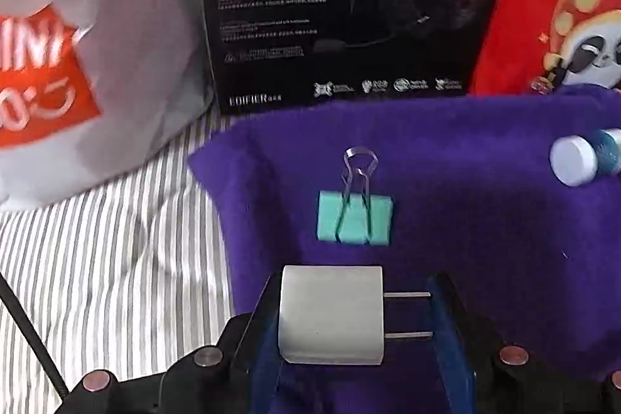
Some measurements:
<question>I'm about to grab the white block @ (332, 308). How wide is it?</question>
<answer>Approx. 2.7 cm</answer>
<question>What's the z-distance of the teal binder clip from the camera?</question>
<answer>Approx. 21.8 cm</answer>
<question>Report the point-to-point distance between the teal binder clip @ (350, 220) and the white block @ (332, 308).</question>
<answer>Approx. 12.1 cm</answer>
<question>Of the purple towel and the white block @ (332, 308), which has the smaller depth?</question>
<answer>The white block</answer>
